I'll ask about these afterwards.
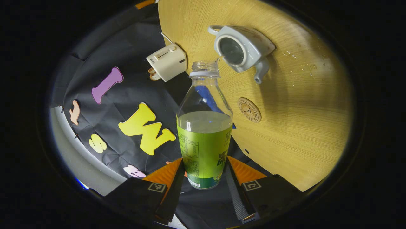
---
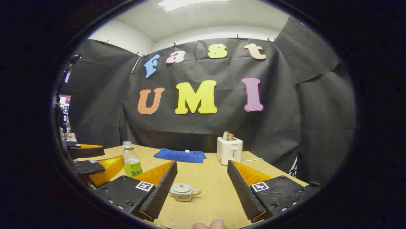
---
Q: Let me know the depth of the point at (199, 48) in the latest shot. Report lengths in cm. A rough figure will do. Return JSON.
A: {"estimate_cm": 93}
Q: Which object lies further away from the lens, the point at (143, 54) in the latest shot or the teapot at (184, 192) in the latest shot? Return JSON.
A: {"estimate": "point at (143, 54) in the latest shot"}
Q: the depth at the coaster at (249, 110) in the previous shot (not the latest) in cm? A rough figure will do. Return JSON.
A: {"estimate_cm": 34}
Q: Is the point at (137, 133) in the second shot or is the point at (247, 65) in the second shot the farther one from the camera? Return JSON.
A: {"estimate": "point at (137, 133) in the second shot"}
